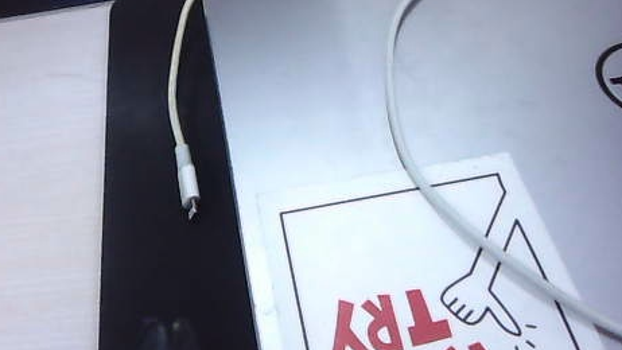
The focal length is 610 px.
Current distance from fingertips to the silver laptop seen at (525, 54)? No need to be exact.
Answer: 20cm.
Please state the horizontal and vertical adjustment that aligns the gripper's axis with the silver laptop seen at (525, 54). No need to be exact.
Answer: 12cm to the right, 3cm down.
